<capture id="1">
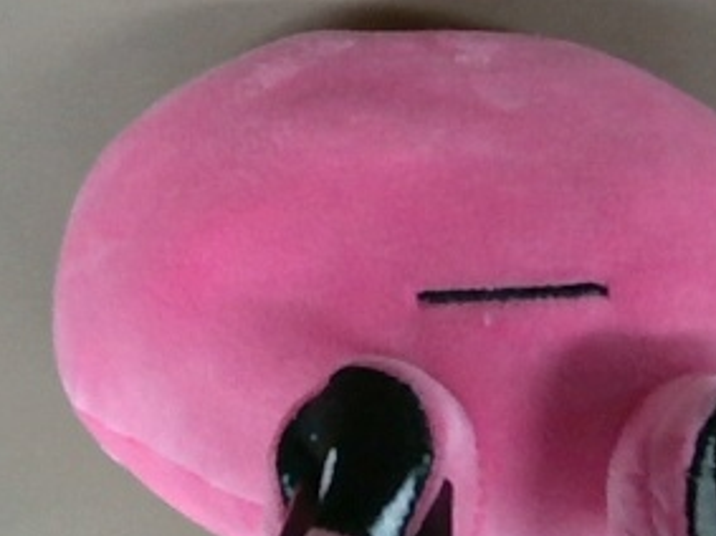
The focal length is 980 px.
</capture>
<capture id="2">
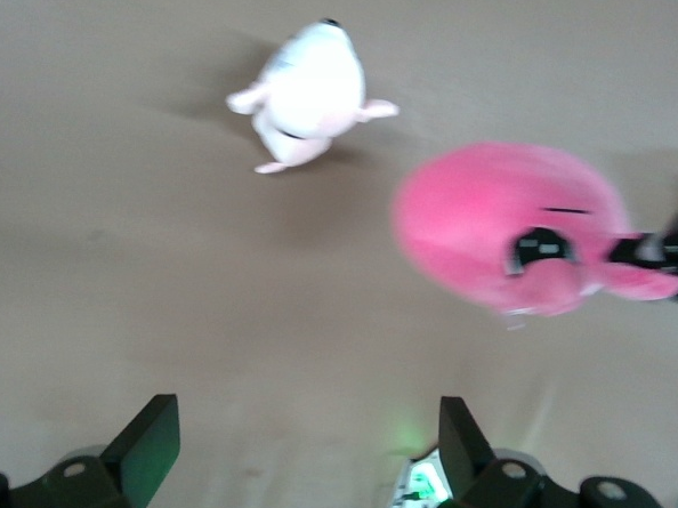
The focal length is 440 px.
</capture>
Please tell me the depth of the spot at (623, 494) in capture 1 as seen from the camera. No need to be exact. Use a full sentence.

The camera's distance to the spot at (623, 494) in capture 1 comes out to 166 mm.

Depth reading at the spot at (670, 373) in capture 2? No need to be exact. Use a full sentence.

The distance between the lens and the spot at (670, 373) in capture 2 is 921 mm.

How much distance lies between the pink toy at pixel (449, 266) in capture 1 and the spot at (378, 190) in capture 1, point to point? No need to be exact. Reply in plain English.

Straight-line distance, the pink toy at pixel (449, 266) in capture 1 to the spot at (378, 190) in capture 1: 21 mm.

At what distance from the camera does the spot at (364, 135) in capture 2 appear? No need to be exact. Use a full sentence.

The camera's distance to the spot at (364, 135) in capture 2 comes out to 607 mm.

